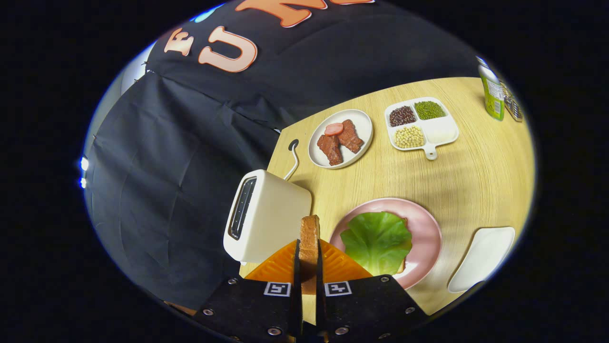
**is the toaster at (x=267, y=214) further away than 20 inches from cam**
no

**Distance of the point at (x=307, y=115) from the lens in inches? Reply in plain English.**
The estimated depth of the point at (x=307, y=115) from the camera is 32.6 inches.

**Which object has the greater depth, the bread slice at (x=309, y=237) or the pink plate at (x=428, y=229)? Reply in plain English.**
Comparing how far the bread slice at (x=309, y=237) and the pink plate at (x=428, y=229) are from the camera, the farther is the pink plate.

**between the point at (x=432, y=240) and the point at (x=255, y=137) which is further from camera
Reply in plain English.**
Between the point at (x=432, y=240) and the point at (x=255, y=137), the one lying at greater depth is the point at (x=255, y=137).

**From the camera, how far is the point at (x=388, y=158) in inches? Reply in plain English.**
The camera sees the point at (x=388, y=158) at a depth of 12.1 inches.

**Is the point at (x=391, y=79) out past 10 inches from the camera?**
yes

**From where the camera stands, is the point at (x=240, y=102) or the point at (x=294, y=223) closer? Reply in plain English.**
Between the point at (x=240, y=102) and the point at (x=294, y=223), the one more in the foreground is the point at (x=294, y=223).

**What distance separates the pink plate at (x=428, y=229) from the bread slice at (x=309, y=237) in inches? Reply in plain English.**
The actual distance between the pink plate at (x=428, y=229) and the bread slice at (x=309, y=237) is close to 7.7 inches.

